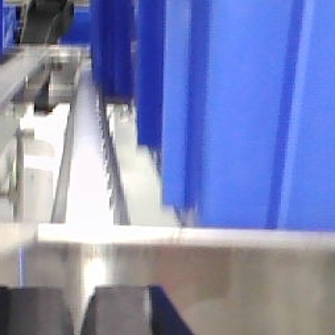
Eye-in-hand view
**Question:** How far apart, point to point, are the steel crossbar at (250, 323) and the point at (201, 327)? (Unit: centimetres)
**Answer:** 1.5

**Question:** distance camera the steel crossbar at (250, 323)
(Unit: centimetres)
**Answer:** 20.9

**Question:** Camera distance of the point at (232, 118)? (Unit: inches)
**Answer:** 9.0

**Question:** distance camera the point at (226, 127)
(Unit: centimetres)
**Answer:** 22.9

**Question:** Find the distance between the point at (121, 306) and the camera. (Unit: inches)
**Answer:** 4.0

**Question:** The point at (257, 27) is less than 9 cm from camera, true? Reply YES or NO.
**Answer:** NO

